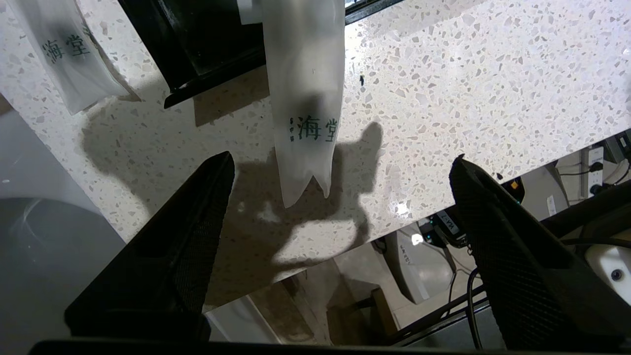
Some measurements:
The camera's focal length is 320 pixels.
From the camera's viewpoint, the farther of pixel 387,41 and pixel 23,233 is pixel 23,233.
From the camera's viewpoint, the farther of pixel 324,82 and pixel 278,297 is pixel 278,297.
From the camera's viewpoint, the farther of pixel 132,41 and pixel 522,134 is pixel 522,134.
Relative to the camera, pixel 385,93 sits at a depth of 0.197 m.
The actual distance between pixel 385,93 and pixel 324,82 is close to 0.082 m.
